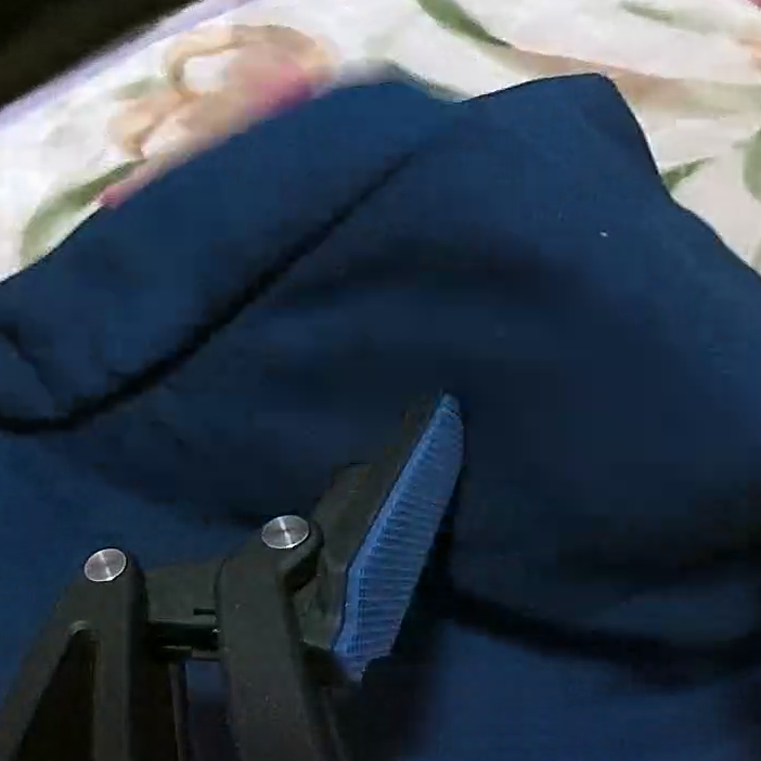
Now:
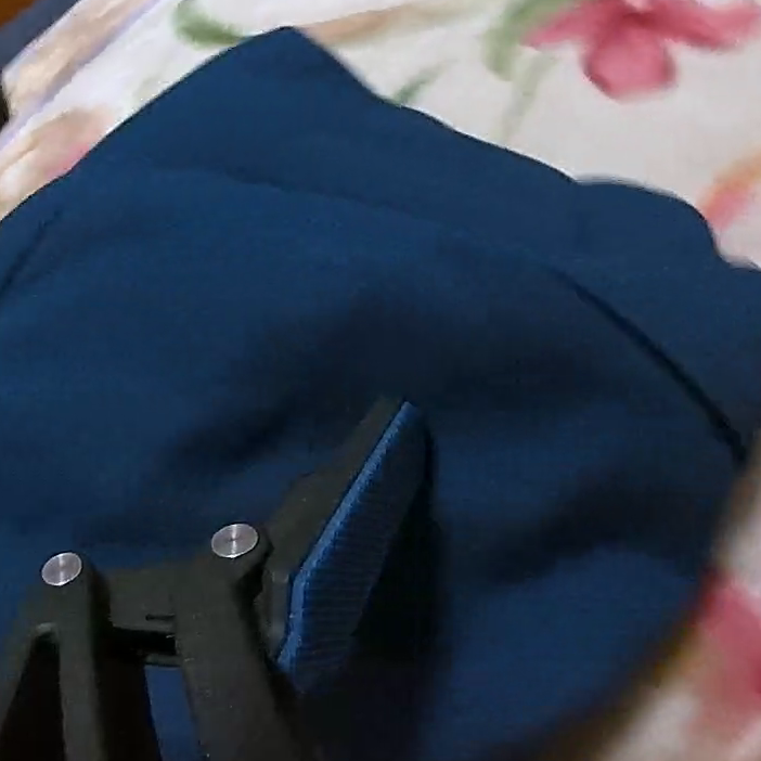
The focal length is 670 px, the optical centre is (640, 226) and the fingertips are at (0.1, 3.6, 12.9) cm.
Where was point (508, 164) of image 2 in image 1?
out of view
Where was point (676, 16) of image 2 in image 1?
out of view
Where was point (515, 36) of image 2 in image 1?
out of view
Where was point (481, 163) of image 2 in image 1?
[741, 274]
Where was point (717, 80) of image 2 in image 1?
out of view
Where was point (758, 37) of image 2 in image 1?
out of view
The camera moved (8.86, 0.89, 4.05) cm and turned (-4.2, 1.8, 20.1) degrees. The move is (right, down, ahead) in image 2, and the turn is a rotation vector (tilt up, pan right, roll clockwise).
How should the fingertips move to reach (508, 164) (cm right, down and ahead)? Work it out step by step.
Match in image 1: out of view, so can't triangulate
Depth ≈ 19.5 cm
Right of the camera = (x - centre x) × depth / focal length = (508 - 640) × 19.5 / 670 = -3.8 cm
Down from the camera = (y - centre y) × depth / focal length = (164 - 226) × 19.5 / 670 = -1.8 cm
From the fingertips = (right, down, depth) - fingertips = (-3.8, -1.8, 19.5) - (0.1, 3.6, 12.9) = (-3.9, -5.4, 6.6) cm
Between the fingers? no
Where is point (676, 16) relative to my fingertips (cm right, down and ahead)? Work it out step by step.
Match in image 1: out of view, so can't triangulate
Depth ≈ 28.7 cm
Right of the camera ≈ 1.6 cm
Down from the camera ≈ -9.3 cm
From the fingertips = (right, down, depth) - fingertips = (1.6, -9.3, 28.7) - (0.1, 3.6, 12.9) = (1.5, -12.9, 15.8) cm
Between the fingers? no
